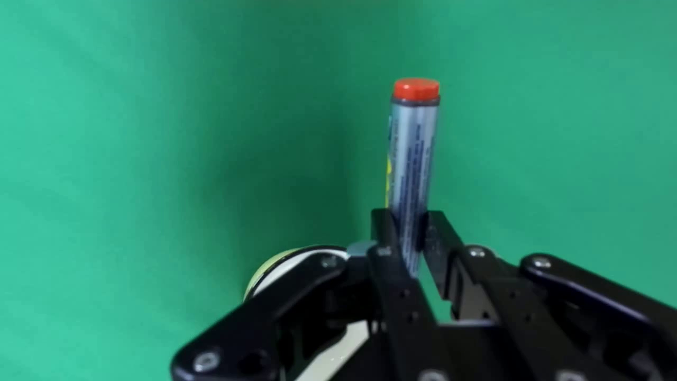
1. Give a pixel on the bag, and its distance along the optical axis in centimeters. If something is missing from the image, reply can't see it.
can't see it
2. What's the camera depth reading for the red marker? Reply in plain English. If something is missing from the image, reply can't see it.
Around 14.9 cm.
